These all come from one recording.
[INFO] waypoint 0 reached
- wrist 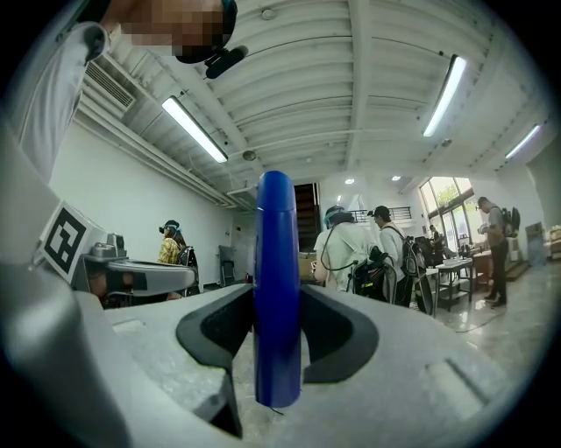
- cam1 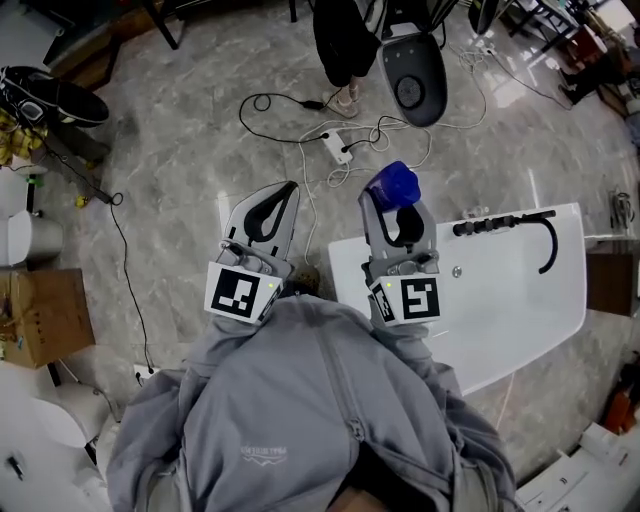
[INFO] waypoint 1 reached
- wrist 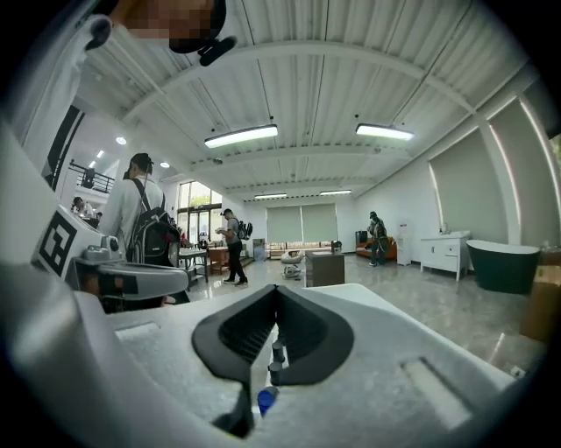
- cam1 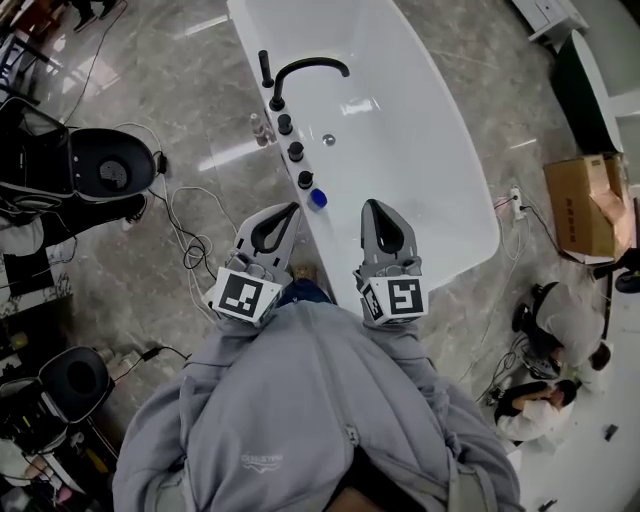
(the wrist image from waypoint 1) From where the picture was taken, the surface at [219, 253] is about 3.7 m away.
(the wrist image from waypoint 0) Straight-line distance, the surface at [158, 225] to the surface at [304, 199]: 3.3 m.
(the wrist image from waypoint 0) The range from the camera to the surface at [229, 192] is 3.0 m.
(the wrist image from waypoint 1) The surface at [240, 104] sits 1.5 m from the camera.
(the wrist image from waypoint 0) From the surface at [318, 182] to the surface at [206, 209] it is 2.9 m.
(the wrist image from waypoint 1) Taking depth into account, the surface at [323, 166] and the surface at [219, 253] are 3.9 m apart.
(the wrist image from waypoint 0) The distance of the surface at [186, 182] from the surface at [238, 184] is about 1.2 m.
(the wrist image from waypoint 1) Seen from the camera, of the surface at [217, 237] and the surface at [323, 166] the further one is the surface at [217, 237].
